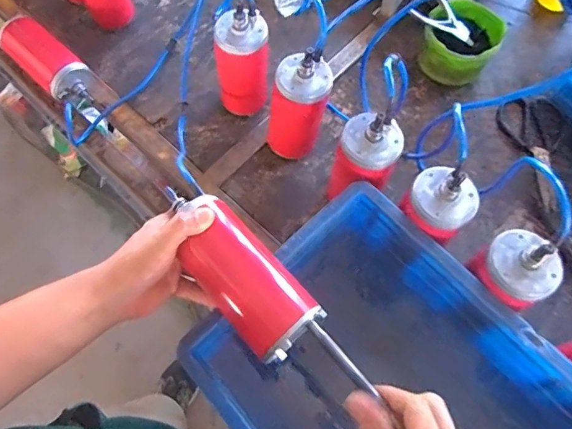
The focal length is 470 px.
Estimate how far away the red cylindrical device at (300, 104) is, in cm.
67.8
